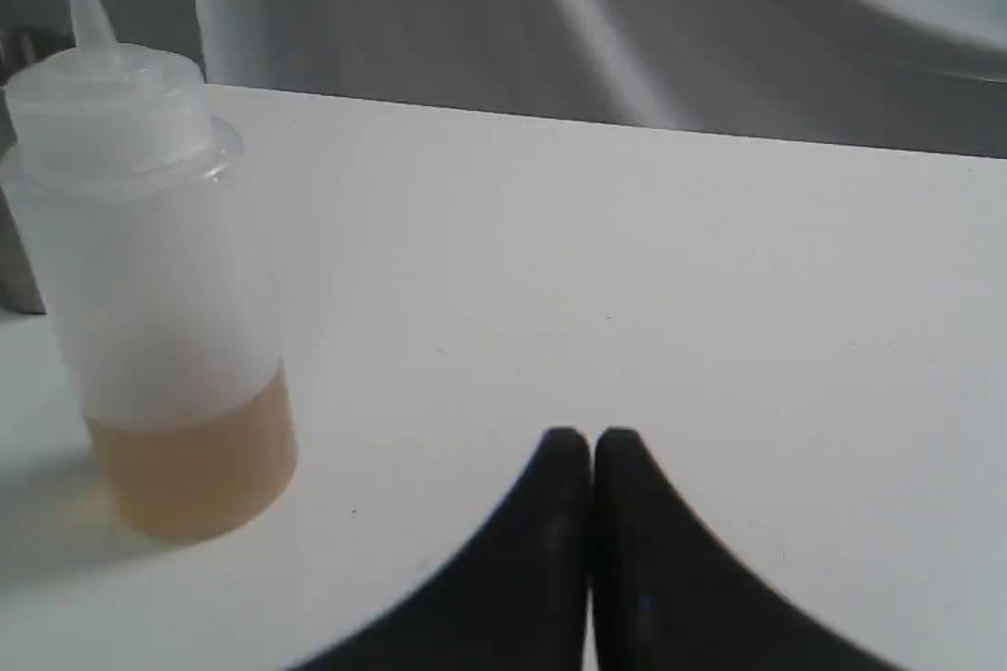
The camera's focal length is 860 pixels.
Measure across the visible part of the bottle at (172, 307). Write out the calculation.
Actual size ≈ 17.9 cm
Endpoints: (78, 45), (249, 521)
Size in the image = sqrt((249 - 78)^2 + (521 - 45)^2) = 506 px
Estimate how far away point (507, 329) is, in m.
0.45
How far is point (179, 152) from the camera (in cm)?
26.4
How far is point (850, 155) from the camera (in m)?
0.65
